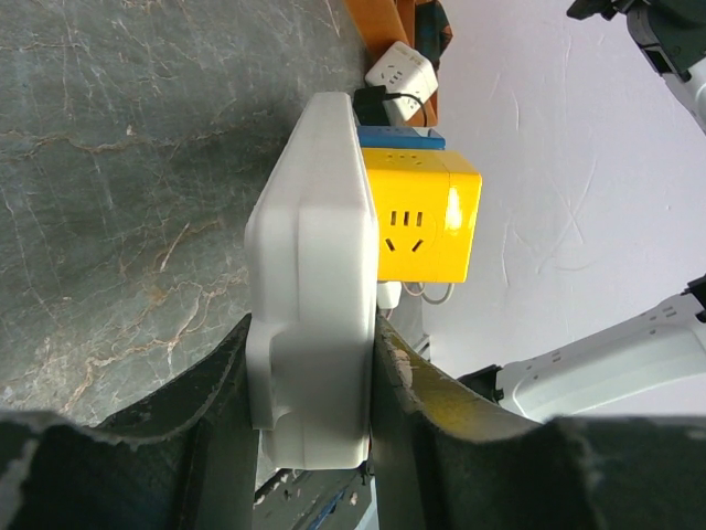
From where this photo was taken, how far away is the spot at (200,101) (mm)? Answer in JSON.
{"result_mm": 262}
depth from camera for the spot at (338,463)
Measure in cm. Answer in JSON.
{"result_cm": 13}
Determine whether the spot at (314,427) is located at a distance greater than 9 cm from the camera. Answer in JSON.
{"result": true}
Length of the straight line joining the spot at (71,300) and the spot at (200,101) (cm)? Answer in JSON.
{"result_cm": 14}
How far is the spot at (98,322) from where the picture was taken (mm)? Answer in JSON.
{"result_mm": 191}
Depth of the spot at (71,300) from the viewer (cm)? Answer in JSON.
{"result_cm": 18}
